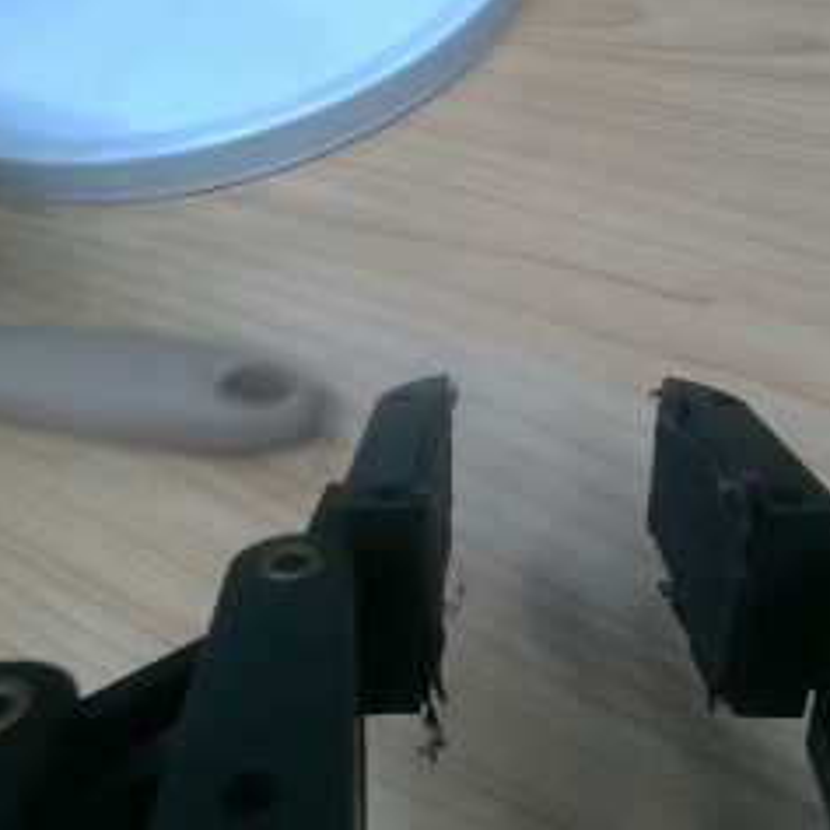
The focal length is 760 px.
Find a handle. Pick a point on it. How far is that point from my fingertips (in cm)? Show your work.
Where the fingertips would meet: at (538, 453), depth ≈ 11.2 cm
Handle: at (131, 386), depth ≈ 13.9 cm
Ahead = object depth - fingertip depth = 13.9 - 11.2 = 2.7 cm
Right of the fingertips ≈ -7.2 cm
Down from the fingertips ≈ -1.1 cm
Distance = sqrt(ahead^2 + right^2 + down^2) = sqrt(2.7^2 + (-7.2)^2 + (-1.1)^2) = 7.8 cm
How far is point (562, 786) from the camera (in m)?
0.114
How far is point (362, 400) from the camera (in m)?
0.155
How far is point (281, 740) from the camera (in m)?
0.051
